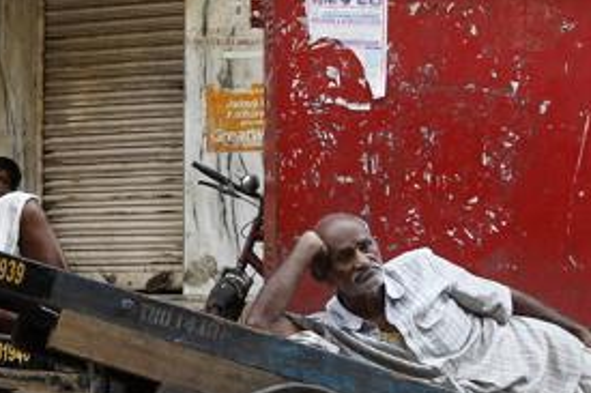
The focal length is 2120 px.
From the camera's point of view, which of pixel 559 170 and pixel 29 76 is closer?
pixel 559 170

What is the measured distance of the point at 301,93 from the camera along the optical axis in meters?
9.23

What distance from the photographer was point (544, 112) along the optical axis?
9.33m

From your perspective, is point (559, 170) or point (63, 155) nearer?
point (559, 170)

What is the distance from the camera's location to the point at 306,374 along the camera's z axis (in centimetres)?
598

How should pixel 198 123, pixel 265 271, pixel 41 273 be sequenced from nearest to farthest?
1. pixel 41 273
2. pixel 265 271
3. pixel 198 123

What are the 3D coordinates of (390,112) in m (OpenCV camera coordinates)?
(0.41, -0.37, 9.29)

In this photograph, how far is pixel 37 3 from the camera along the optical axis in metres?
12.4

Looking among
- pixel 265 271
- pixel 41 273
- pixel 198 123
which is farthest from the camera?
pixel 198 123

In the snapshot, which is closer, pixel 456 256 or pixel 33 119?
pixel 456 256

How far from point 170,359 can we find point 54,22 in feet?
21.8

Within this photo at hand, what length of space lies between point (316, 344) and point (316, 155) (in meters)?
2.94

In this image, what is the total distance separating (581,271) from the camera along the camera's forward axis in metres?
9.30

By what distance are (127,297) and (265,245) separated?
3168 millimetres

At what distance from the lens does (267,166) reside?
9273 mm

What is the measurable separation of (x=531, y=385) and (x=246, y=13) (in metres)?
5.42

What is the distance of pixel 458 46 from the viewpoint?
9.32m

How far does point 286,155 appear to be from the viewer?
30.0 ft

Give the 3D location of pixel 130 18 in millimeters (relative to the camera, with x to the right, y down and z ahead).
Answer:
(-945, -1019, 12096)

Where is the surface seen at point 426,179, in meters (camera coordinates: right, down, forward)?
(0.57, -0.08, 9.28)

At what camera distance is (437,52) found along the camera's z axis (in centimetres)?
932

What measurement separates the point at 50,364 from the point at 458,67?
3186mm

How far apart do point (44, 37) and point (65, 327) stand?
21.8ft
